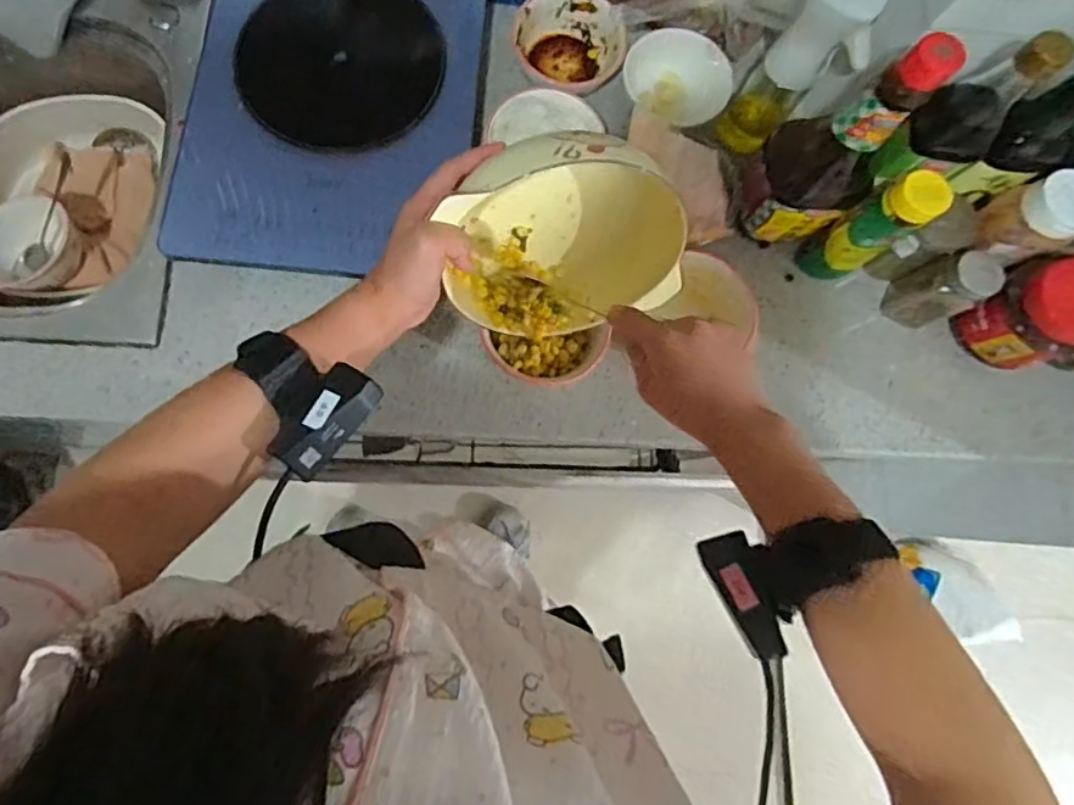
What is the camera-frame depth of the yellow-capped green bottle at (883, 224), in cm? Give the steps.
Edge pixels: (800, 273), (945, 178)
Real size parallel to the image plane ≈ 15.8 cm
Apparent size = √((945 - 800)² + (273 - 178)²) = 173 px
Focal length ≈ 680 px
Depth = focal length × real size / apparent size = 680 × 15.8 / 173 = 62.1 cm
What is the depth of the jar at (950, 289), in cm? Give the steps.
Edge pixels: (883, 315), (998, 259)
Real size parallel to the image plane ≈ 12.1 cm
Apparent size = √((998 - 883)² + (315 - 259)²) = 128 px
Depth = focal length × real size / apparent size = 680 × 12.1 / 128 = 64.3 cm
